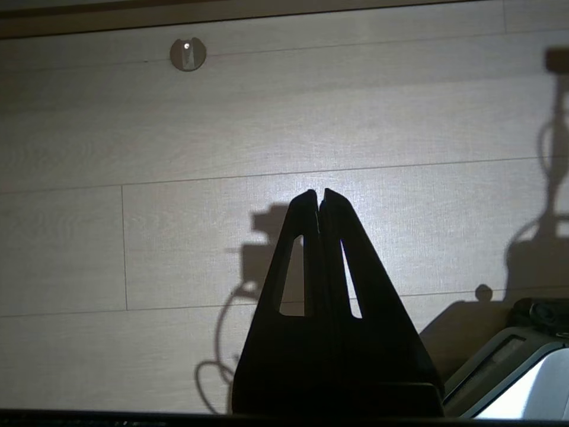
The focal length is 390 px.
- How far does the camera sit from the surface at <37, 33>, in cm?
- About 61.2 centimetres.
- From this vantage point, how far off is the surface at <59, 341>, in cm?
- It's roughly 61.2 centimetres from the lens.
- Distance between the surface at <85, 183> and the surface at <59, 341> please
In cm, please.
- Roughly 25.6 centimetres.
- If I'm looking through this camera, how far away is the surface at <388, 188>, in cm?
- About 59.7 centimetres.
